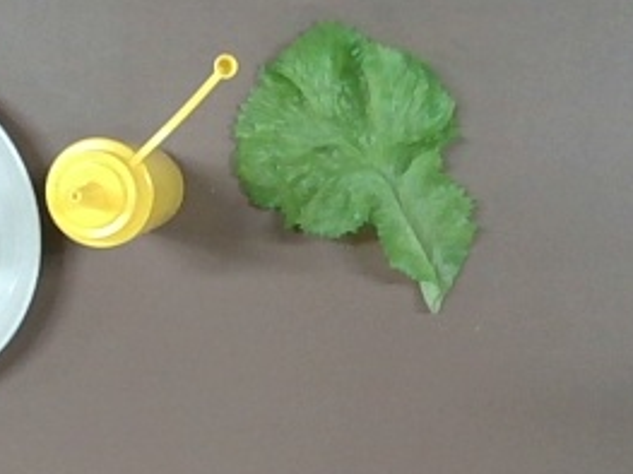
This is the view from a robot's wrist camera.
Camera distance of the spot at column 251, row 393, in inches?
I'd say 21.9 inches.
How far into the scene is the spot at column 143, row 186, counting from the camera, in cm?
Approximately 41.1 centimetres.
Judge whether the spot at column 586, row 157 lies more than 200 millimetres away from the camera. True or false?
true
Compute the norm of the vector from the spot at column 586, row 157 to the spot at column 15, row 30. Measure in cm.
About 33.2 centimetres, straight-line.
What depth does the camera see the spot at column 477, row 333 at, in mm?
About 556 millimetres from the camera.
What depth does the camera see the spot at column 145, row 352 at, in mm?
Somewhere near 555 millimetres.
